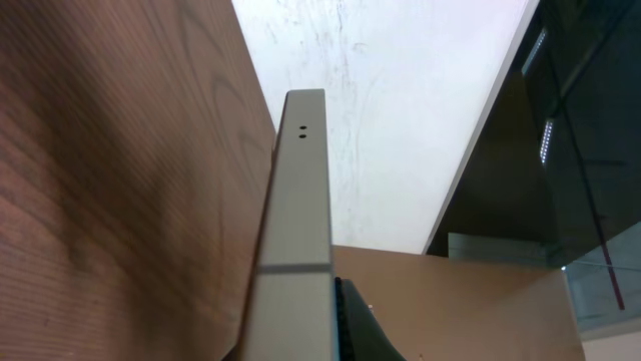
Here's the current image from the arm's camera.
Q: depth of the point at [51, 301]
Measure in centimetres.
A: Roughly 22.4cm
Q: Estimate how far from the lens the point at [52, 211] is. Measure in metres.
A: Roughly 0.218m
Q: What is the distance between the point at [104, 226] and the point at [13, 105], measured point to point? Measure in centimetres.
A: Roughly 10.9cm
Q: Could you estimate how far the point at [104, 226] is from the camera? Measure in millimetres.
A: Roughly 262mm
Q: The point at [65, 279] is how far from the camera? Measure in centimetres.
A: Roughly 23.2cm
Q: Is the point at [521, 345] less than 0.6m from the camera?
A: Nope
